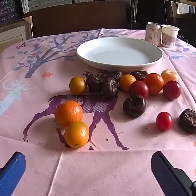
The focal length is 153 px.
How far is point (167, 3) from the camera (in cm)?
190.0
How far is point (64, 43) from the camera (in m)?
0.599
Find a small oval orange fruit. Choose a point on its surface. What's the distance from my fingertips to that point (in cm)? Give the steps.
Where the fingertips would meet: at (87, 150), depth ≈ 13.1 cm
Small oval orange fruit: at (77, 134), depth ≈ 20.7 cm
Ahead = object depth - fingertip depth = 20.7 - 13.1 = 7.6 cm
Right of the fingertips ≈ -1.5 cm
Down from the fingertips ≈ -0.3 cm
Straight-line distance = sqrt(ahead^2 + right^2 + down^2) = sqrt(7.6^2 + (-1.5)^2 + (-0.3)^2) = 7.8 cm
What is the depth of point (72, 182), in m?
0.177
